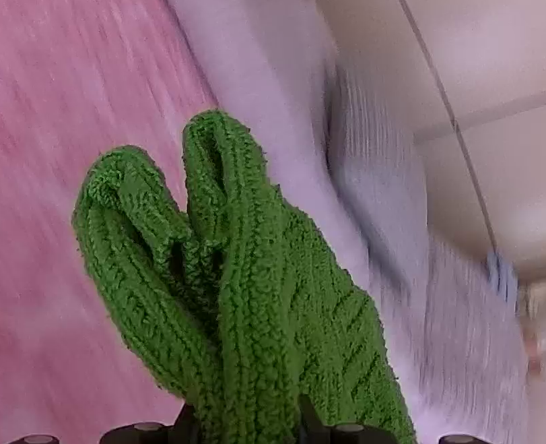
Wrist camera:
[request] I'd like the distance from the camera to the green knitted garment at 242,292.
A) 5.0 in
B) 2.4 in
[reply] A) 5.0 in
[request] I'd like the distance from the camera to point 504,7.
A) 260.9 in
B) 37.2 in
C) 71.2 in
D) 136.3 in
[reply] C) 71.2 in
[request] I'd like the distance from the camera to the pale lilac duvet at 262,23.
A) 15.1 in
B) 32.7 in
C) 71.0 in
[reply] B) 32.7 in
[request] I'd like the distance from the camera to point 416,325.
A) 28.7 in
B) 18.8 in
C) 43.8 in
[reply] C) 43.8 in
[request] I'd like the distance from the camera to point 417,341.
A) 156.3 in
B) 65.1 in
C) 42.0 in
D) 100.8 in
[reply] C) 42.0 in
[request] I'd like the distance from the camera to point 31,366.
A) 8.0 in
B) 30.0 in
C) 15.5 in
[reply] C) 15.5 in
